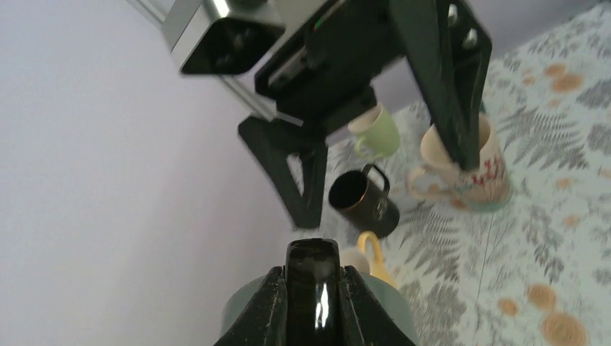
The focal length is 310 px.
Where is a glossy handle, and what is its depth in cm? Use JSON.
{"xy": [434, 197], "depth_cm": 53.7}
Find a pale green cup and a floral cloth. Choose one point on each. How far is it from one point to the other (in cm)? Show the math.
Pale green cup: pixel (374, 129), depth ≈ 61.2 cm
Floral cloth: pixel (501, 273), depth ≈ 40.9 cm
Offset in the image plane ≈ 25.2 cm
Depth offset = 61.2 - 40.9 = 20.3 cm
Total distance = √(offset in the image plane² + depth offset²) = √(25.2² + 20.3²) = 32.4 cm
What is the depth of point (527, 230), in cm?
41.8
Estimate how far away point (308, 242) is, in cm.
9.8
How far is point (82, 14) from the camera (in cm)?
52.8
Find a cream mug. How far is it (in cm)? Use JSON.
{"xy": [480, 185], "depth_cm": 41.2}
